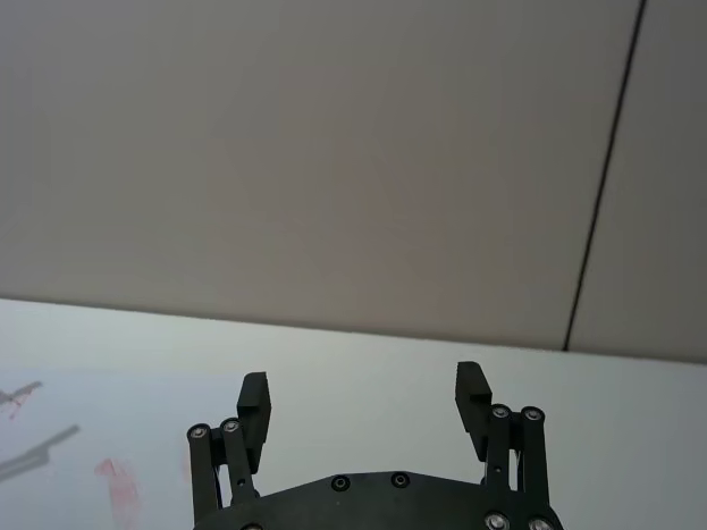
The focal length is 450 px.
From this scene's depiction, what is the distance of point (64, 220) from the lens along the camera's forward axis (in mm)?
473

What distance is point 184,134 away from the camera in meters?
0.41

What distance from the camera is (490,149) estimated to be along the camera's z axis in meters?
0.38

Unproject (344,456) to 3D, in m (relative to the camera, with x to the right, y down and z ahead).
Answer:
(-0.007, 0.152, 0.353)

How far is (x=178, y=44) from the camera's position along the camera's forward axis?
1.255 ft

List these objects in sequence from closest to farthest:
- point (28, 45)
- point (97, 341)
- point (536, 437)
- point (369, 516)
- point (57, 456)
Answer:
point (369, 516) < point (536, 437) < point (57, 456) < point (28, 45) < point (97, 341)

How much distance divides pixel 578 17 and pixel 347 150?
0.21 meters

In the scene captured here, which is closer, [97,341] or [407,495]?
[407,495]

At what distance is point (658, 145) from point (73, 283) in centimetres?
60.0

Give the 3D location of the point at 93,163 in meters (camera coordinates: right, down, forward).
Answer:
(-0.258, -0.100, 0.440)

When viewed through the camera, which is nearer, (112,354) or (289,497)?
(289,497)

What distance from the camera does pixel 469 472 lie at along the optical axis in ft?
1.13

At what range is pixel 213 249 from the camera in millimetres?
463

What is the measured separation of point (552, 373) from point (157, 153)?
0.44 m

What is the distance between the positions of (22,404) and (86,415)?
62mm

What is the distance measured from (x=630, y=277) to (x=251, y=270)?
14.59 inches

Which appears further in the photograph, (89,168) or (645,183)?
(89,168)

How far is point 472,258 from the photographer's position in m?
0.43

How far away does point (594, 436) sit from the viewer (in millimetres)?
374

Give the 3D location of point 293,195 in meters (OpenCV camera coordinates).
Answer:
(-0.057, -0.066, 0.426)

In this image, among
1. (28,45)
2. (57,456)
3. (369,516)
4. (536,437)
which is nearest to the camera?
(369,516)

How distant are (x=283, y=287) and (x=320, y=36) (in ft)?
0.80

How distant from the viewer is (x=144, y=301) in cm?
50.4
